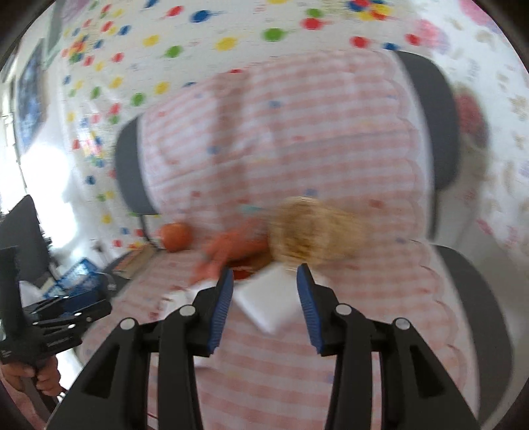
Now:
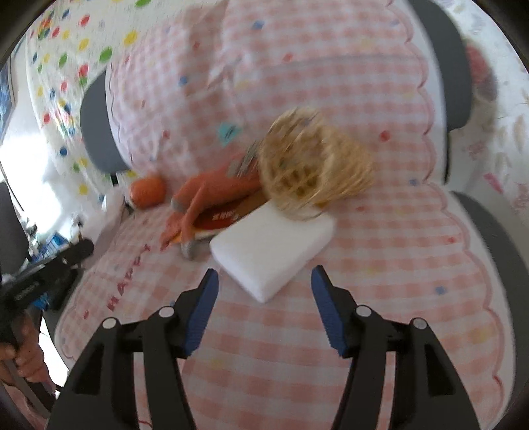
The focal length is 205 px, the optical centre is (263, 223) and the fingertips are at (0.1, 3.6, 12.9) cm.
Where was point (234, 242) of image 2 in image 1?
[250, 289]
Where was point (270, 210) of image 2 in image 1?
[278, 269]
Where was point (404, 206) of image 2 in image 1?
[388, 263]
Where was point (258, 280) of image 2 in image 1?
[267, 317]
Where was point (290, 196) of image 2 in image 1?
[293, 260]
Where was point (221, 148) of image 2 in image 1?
[242, 212]
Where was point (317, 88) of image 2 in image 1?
[321, 165]
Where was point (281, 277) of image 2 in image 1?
[284, 316]
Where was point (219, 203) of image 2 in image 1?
[240, 258]
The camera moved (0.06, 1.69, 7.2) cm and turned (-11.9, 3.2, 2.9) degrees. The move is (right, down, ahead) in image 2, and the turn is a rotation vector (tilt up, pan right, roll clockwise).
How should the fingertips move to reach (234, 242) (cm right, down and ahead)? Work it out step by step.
Same point in image 1: (250, 289)
Lens distortion: too large to triangulate
Depth by eye ≈ 17.0 cm
Right of the camera = (x - centre x) × depth / focal length = (234 - 263) × 17.0 / 205 = -2.4 cm
Down from the camera = (y - centre y) × depth / focal length = (242 - 223) × 17.0 / 205 = 1.6 cm
Offset = (right, down, depth) - fingertips = (-2.4, 1.6, 17.0) - (0.1, 3.6, 12.9) = (-2.5, -2.0, 4.1) cm
Would the fingertips close on that exact spot? no
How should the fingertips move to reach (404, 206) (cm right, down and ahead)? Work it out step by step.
Same point in image 1: (388, 263)
Lens distortion: too large to triangulate
Depth by eye ≈ 21.6 cm
Right of the camera ≈ 18.0 cm
Down from the camera ≈ -2.2 cm
Offset = (right, down, depth) - fingertips = (18.0, -2.2, 21.6) - (0.1, 3.6, 12.9) = (17.9, -5.8, 8.7) cm
Would the fingertips close on that exact spot? no
